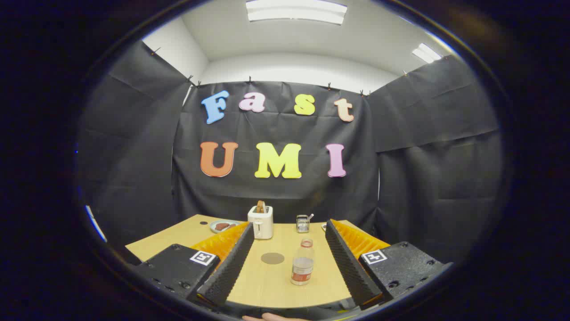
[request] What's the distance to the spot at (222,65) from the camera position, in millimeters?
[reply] 1254
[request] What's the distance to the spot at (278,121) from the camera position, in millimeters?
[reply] 1146
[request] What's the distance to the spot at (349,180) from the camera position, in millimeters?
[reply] 1107
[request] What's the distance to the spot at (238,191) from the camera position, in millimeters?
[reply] 1002
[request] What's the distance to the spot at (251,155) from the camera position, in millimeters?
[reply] 1068
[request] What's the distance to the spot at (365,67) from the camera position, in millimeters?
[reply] 1432
